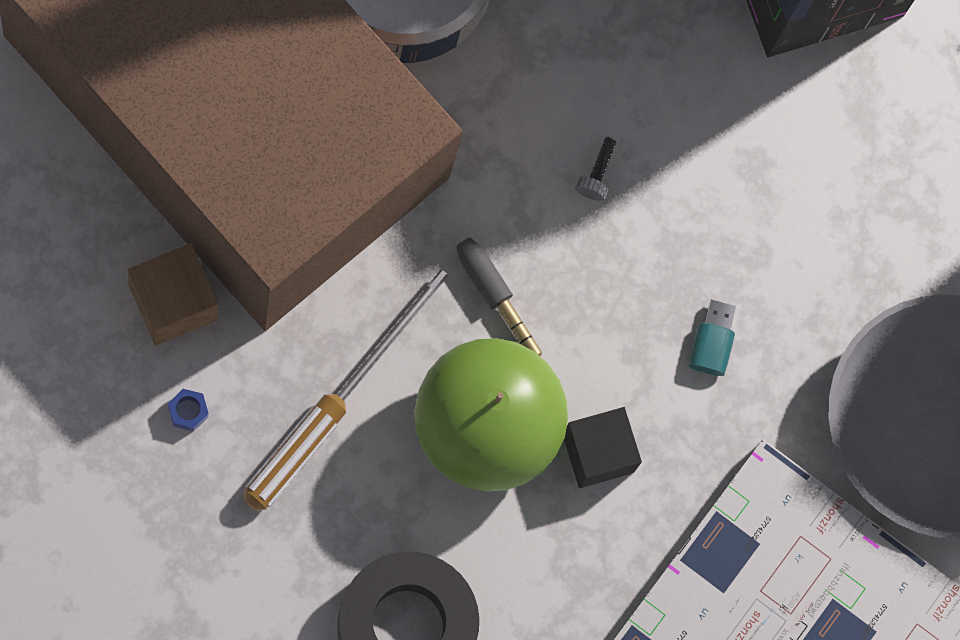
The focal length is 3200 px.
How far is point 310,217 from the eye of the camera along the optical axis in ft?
4.491

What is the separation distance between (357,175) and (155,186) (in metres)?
0.095

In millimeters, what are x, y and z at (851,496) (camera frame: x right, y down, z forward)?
(167, 79, 1441)

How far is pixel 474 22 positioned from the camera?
1457mm

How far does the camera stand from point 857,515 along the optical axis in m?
1.423

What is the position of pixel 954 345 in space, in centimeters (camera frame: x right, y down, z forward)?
(21.5, 1.2, 145.4)

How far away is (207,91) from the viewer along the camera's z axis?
4.520ft

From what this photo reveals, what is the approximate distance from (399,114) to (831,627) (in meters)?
0.295

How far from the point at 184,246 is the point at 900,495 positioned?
338 millimetres

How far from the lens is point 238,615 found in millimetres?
1403

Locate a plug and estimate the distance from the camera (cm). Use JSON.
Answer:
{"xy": [714, 340], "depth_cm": 144.1}

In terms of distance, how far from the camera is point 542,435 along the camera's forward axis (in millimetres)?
1380

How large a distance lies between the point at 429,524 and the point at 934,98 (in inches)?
12.24

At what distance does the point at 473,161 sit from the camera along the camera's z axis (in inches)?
57.53

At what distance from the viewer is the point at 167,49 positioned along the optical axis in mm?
1380

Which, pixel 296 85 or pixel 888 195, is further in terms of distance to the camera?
pixel 888 195

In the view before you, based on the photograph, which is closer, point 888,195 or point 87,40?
point 87,40
